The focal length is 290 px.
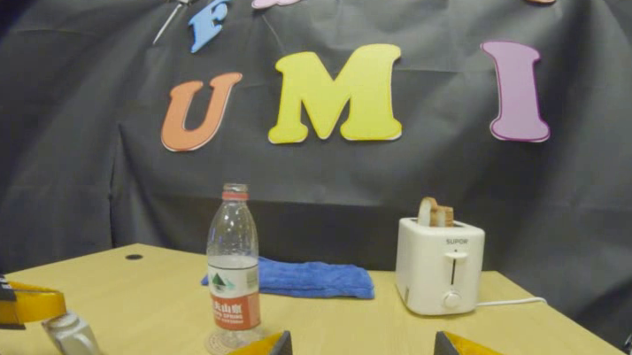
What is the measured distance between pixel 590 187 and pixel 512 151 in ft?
0.741

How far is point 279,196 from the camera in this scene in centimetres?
73.4

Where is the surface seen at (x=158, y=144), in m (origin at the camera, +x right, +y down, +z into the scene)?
(-0.524, -0.148, 0.868)

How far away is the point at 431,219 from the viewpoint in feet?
1.611

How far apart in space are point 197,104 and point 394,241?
74.4 centimetres

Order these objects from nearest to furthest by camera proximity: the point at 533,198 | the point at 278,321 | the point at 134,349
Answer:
the point at 134,349 → the point at 278,321 → the point at 533,198

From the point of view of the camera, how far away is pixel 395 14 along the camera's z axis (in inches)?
27.60

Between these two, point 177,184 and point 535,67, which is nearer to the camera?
point 535,67

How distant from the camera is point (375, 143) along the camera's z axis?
2.192ft

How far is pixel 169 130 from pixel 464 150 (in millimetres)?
856

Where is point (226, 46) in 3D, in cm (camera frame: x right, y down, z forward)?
(-32.0, -52.6, 88.8)

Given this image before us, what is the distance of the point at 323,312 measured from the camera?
1.320 feet

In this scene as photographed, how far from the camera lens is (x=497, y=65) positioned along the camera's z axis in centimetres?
57.2

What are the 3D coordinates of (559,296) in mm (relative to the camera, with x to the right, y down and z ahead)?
(576, 289, 456)

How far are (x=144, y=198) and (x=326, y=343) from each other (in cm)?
83.7

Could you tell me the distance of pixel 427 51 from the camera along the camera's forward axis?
25.53 inches

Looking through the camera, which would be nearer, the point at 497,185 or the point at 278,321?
the point at 278,321

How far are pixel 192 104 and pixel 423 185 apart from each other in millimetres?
742

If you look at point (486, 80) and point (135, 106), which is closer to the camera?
point (486, 80)

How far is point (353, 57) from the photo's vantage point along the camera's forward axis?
71.8 cm

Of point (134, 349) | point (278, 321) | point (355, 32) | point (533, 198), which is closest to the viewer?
point (134, 349)

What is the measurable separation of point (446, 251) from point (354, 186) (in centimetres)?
32.4

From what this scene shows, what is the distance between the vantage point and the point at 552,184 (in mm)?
501
